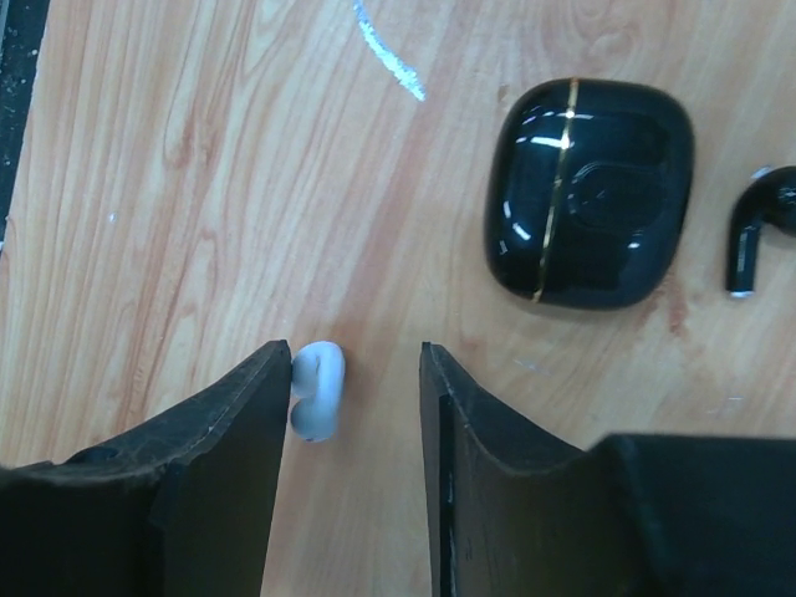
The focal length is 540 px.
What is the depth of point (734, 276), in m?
0.130
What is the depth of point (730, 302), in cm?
13.4
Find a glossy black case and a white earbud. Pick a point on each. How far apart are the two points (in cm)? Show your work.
Glossy black case: at (593, 162), depth ≈ 11.7 cm
White earbud: at (319, 366), depth ≈ 15.3 cm
Offset across the image ≈ 8.1 cm
Depth offset = 15.3 - 11.7 = 3.6 cm
Straight-line distance = √(offset across the image² + depth offset²) = √(8.1² + 3.6²) = 8.9 cm
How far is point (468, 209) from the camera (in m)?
0.147
